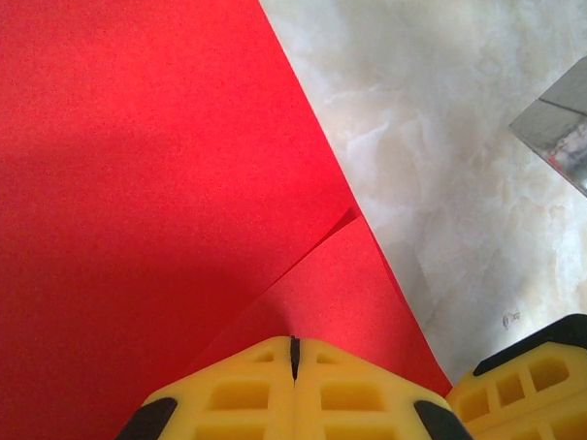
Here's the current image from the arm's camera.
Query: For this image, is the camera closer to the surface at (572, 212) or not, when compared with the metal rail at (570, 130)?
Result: No.
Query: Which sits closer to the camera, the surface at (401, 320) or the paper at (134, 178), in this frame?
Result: Should be the paper at (134, 178).
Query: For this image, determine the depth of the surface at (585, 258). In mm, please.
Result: About 212 mm.
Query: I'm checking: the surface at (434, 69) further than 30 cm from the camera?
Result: No.
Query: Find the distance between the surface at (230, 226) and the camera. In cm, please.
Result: Close to 9.1 cm.
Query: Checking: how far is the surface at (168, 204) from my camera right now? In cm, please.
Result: I'd say 8.3 cm.
